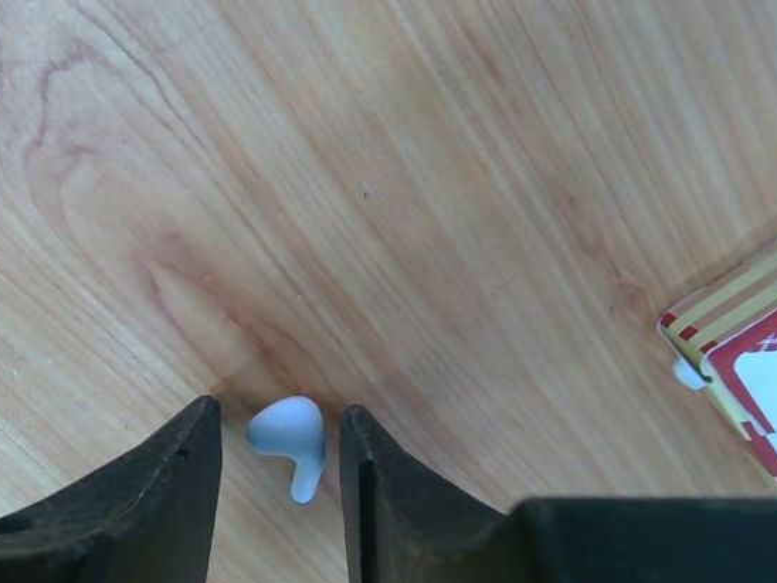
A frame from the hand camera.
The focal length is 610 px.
finger-to-white stemmed earbud at (x=285, y=429) gap: 5 millimeters.
